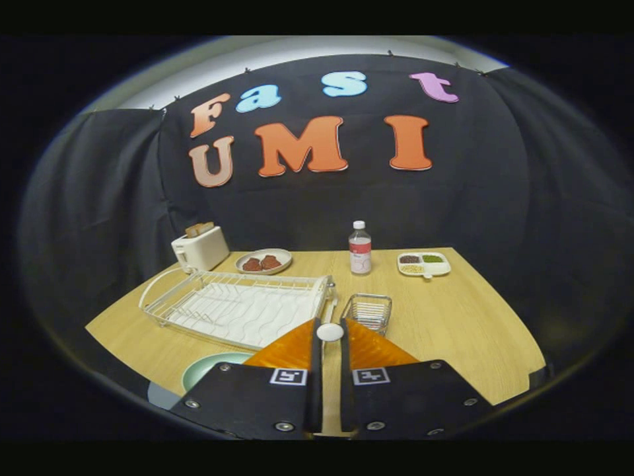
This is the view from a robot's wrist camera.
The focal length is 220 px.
The 3D distance between the white toaster @ x=201, y=247 and the wooden table @ x=463, y=317 comes to 0.790 meters.
The estimated depth of the spot at x=326, y=283 from the camera is 0.407 meters.
The camera sees the wooden table @ x=463, y=317 at a depth of 0.338 meters.
Relative to the camera, the spot at x=320, y=233 sits at a depth of 0.824 meters.
The image puts the spot at x=279, y=214 at a depth of 0.837 meters.
distance from the spot at x=326, y=283 to the spot at x=253, y=146 is roughly 0.692 meters
Relative to the camera, the white toaster @ x=201, y=247 sits at a depth of 0.674 meters.
The distance between the lens and the spot at x=288, y=149 is 0.745 meters.
